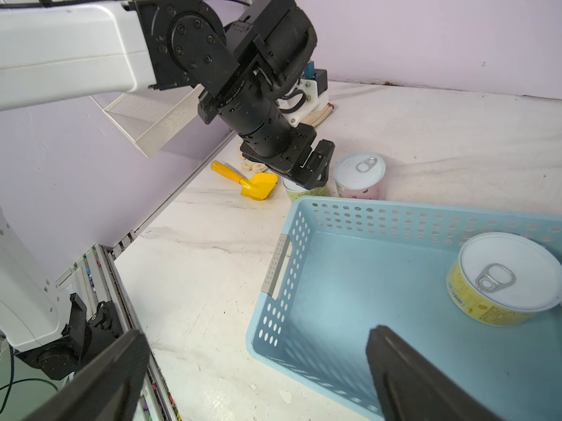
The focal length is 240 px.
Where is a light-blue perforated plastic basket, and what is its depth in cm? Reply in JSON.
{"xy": [372, 256], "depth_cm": 34.7}
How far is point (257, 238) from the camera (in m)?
0.452
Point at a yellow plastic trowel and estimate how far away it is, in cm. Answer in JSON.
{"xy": [257, 187], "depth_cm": 52.1}
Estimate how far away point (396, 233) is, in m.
0.327
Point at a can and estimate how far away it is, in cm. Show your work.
Position in the image: (505, 279)
Opposite edges: (487, 324), (528, 239)
Apparent size = √((528 − 487)² + (324 − 239)²) = 94 px
Real size ≈ 9.2 cm
Depth = focal length × real size ÷ apparent size = 240 × 9.2 ÷ 94 = 23.5 cm
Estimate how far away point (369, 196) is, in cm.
36.0
